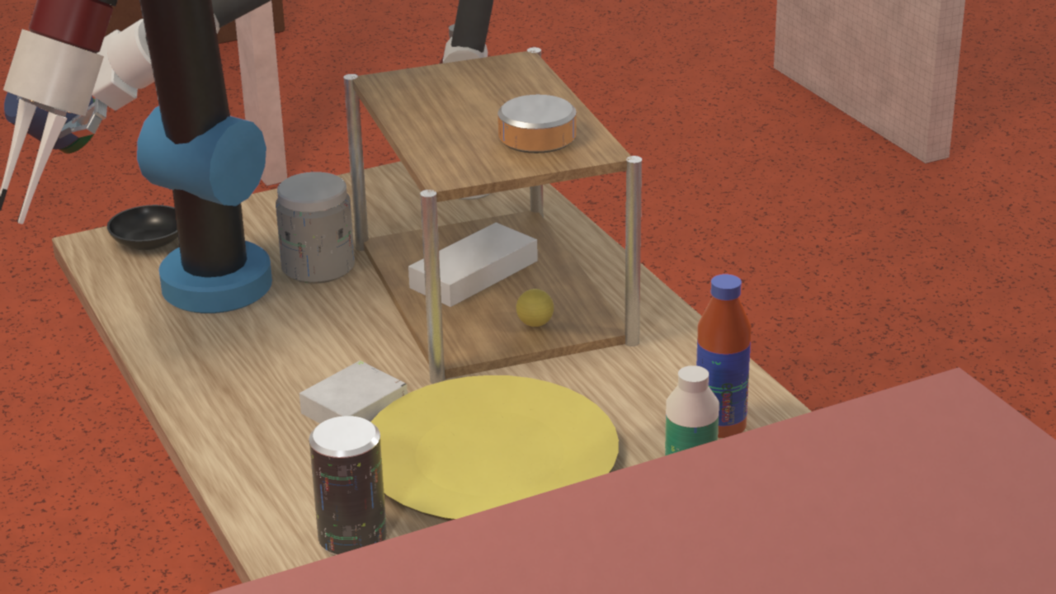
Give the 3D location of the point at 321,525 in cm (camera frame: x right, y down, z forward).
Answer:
(-19.5, 21.6, 177.4)

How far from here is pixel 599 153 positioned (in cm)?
201.8

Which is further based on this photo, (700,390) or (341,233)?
(341,233)

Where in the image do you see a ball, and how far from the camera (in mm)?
(535,308), 2100 mm

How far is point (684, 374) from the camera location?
6.046 ft

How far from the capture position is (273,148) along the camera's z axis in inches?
152.32

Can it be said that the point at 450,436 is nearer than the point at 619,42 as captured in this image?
Yes

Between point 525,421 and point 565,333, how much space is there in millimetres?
173

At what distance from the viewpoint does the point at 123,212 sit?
7.753 ft

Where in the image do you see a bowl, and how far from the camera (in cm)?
[144, 227], 237.1 cm

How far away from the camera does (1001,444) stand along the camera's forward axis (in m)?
1.069

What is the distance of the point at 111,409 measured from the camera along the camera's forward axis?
3.172 m

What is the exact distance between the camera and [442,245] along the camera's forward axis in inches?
90.60

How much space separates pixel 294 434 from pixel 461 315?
0.914ft

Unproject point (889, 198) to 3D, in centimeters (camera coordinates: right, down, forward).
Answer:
(73.3, -20.0, 380.7)

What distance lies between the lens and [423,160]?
2010 millimetres

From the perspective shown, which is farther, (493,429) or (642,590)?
(493,429)

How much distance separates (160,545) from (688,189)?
147.6 centimetres

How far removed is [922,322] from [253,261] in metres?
1.549
